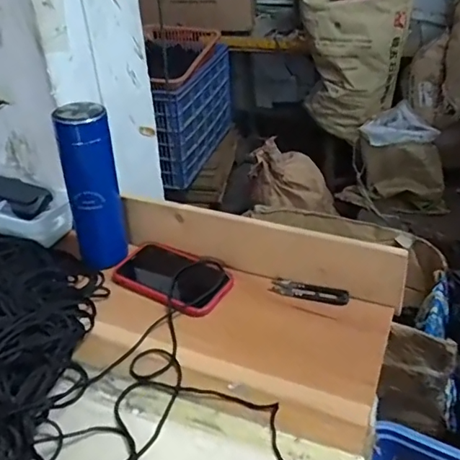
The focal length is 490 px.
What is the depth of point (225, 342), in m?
0.538
